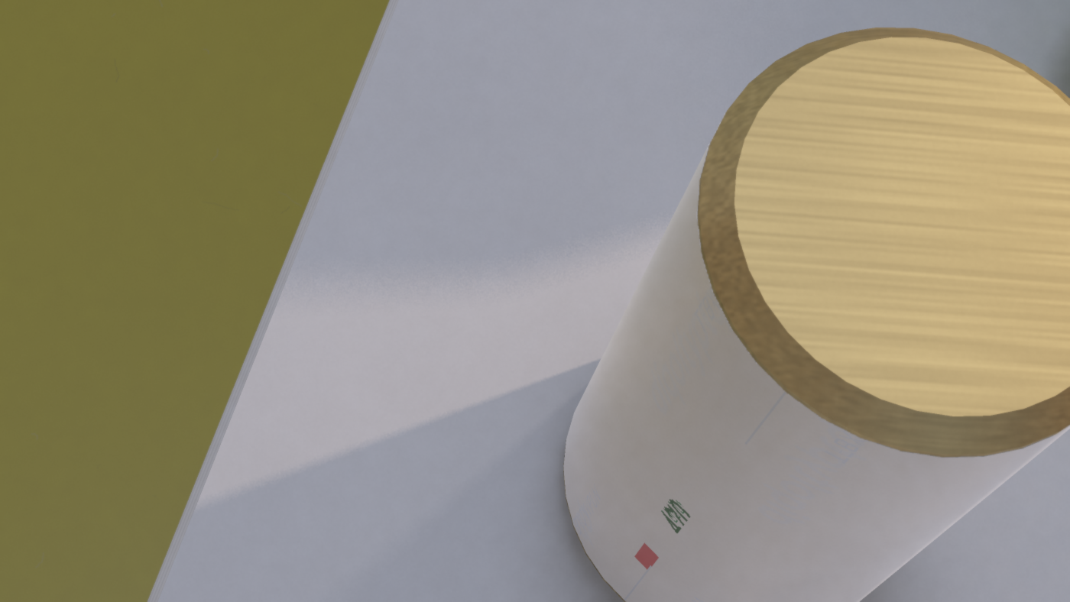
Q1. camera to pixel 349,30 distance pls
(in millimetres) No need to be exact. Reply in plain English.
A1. Pixel 349,30 has a depth from the camera of 1202 millimeters.

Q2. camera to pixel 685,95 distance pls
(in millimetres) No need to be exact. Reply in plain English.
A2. Pixel 685,95 has a depth from the camera of 414 millimeters.

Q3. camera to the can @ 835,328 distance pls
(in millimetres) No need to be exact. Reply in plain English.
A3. The can @ 835,328 has a depth from the camera of 261 millimeters.

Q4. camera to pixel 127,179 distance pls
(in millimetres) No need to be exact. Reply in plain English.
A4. Pixel 127,179 has a depth from the camera of 1140 millimeters.

